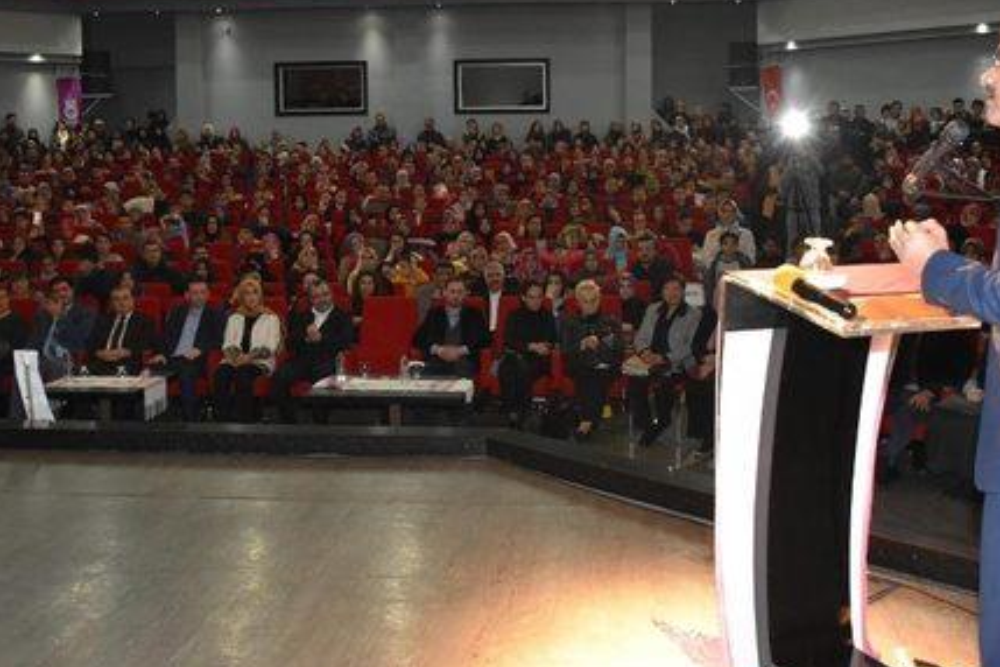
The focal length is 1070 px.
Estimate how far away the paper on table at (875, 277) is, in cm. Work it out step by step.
Edges: (842, 283), (918, 279)
True span across the line of sight ~ 16.8 cm
Apparent span = sqrt((918 - 842)**2 + (283 - 279)**2) = 76 px
Depth = focal length * true span / apparent span = 1070 * 16.8 / 76 = 236.5 cm
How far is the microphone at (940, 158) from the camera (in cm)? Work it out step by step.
Edges: (966, 121), (905, 194)
True span across the line of sight ~ 19.6 cm
Apparent span = sqrt((966 - 905)**2 + (194 - 121)**2) = 95 px
Depth = focal length * true span / apparent span = 1070 * 19.6 / 95 = 220.8 cm
